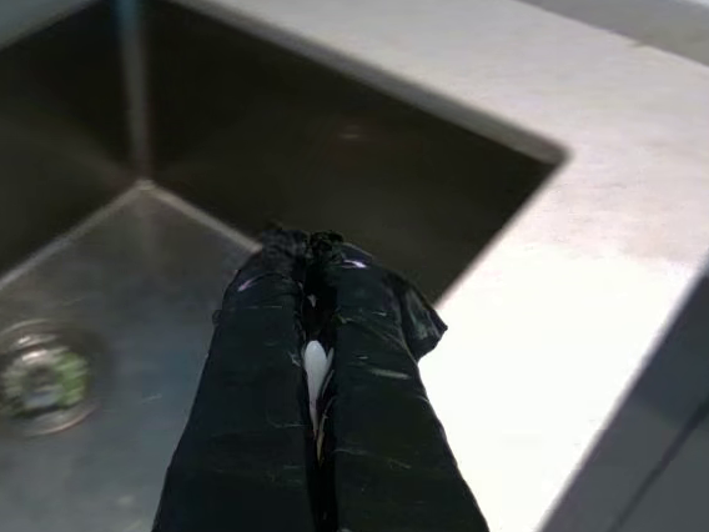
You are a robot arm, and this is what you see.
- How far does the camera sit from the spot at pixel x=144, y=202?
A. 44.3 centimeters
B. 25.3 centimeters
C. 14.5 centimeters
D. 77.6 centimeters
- D
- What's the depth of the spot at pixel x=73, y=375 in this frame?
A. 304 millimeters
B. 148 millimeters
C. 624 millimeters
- C
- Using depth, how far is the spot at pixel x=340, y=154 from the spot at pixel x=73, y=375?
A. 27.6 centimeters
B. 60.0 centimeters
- A
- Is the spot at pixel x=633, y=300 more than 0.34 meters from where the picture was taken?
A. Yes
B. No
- A
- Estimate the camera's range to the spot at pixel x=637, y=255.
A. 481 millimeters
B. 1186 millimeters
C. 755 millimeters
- A
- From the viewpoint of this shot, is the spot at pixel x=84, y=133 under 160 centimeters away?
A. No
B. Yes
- B
